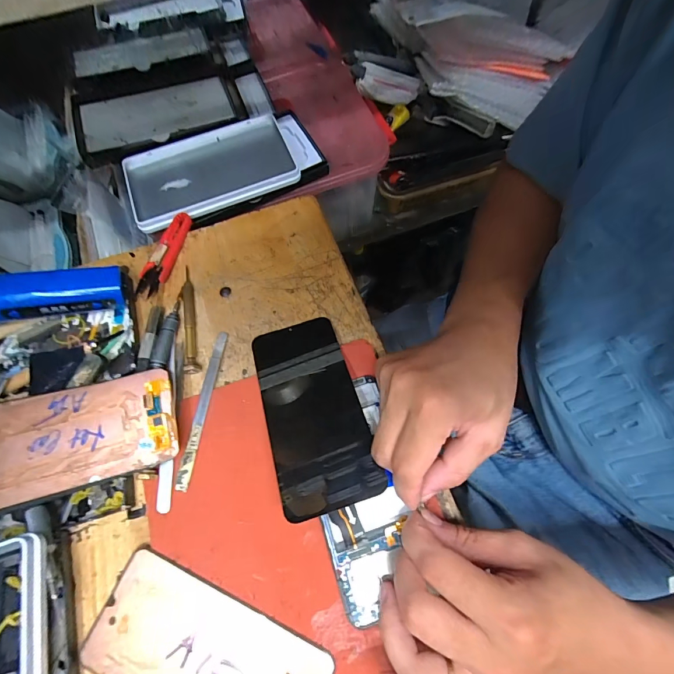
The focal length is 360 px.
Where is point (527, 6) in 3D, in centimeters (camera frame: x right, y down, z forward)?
(25.0, -43.6, 46.9)

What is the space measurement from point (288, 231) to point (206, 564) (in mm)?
286

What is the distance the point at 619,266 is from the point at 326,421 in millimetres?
761

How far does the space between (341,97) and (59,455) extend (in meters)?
0.485

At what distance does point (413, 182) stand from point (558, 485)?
41.2 cm

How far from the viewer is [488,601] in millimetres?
196

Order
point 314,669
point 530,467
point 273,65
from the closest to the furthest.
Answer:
point 314,669 → point 530,467 → point 273,65

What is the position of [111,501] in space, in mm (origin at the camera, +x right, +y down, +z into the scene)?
(-166, 119, 269)

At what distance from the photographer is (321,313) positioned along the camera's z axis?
1.080 ft

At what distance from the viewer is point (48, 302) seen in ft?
0.954

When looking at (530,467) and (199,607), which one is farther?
(530,467)

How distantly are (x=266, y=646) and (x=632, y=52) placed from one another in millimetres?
421

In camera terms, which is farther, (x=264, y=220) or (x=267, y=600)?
(x=264, y=220)

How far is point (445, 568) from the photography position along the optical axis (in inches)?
8.17

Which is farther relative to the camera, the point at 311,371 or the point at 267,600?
the point at 311,371

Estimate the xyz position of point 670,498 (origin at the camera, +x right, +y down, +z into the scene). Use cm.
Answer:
(25.6, 12.3, 28.8)

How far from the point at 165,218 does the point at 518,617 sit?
412 millimetres

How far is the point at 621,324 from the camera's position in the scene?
0.903ft

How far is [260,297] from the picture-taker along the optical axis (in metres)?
0.336

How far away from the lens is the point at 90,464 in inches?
10.25

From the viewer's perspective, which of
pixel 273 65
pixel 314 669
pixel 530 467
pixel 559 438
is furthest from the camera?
pixel 273 65

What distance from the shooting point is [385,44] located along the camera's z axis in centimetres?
55.5

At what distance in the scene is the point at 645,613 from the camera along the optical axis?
0.217m
